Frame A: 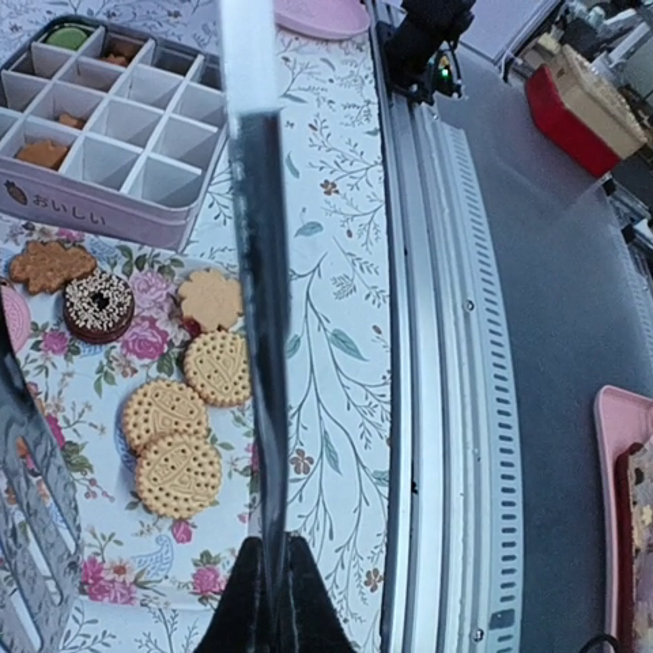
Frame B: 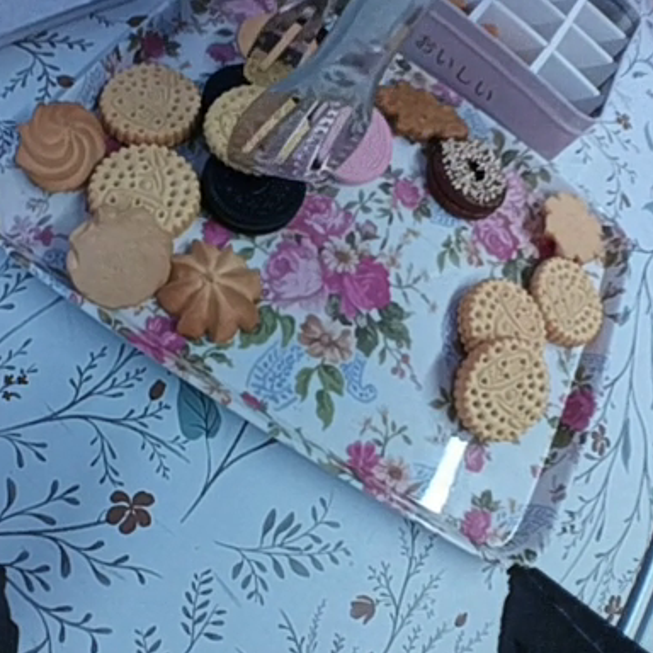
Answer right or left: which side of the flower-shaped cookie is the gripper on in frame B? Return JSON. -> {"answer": "right"}
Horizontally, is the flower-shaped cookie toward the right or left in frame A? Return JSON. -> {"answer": "left"}
